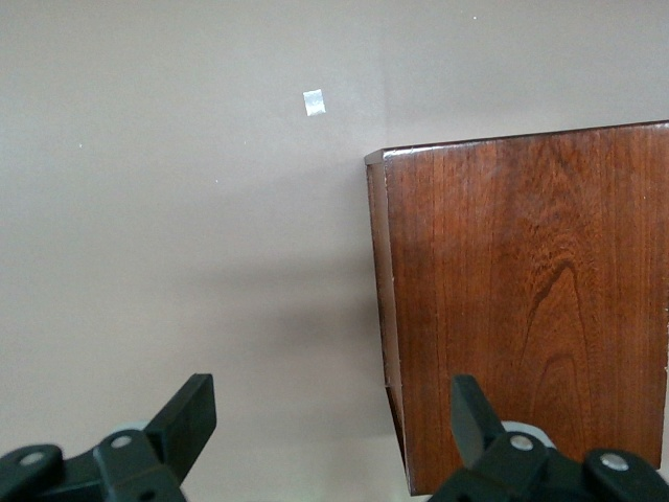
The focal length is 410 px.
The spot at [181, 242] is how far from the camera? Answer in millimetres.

Roughly 552 millimetres.

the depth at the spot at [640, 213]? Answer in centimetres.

That's 35.1 centimetres.

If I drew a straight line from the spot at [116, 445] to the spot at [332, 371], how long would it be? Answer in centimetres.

roughly 50.3 centimetres

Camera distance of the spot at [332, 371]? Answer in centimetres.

Roughly 59.4 centimetres from the viewpoint.

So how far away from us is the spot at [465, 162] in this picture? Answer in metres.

Its depth is about 0.336 metres.

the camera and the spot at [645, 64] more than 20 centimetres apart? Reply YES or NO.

YES

